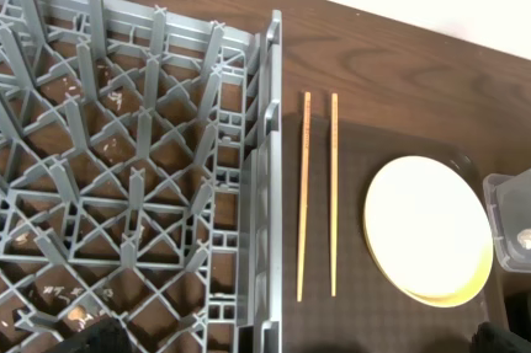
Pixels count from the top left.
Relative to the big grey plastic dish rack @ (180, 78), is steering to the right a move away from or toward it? away from
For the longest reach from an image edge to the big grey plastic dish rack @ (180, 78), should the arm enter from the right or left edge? right
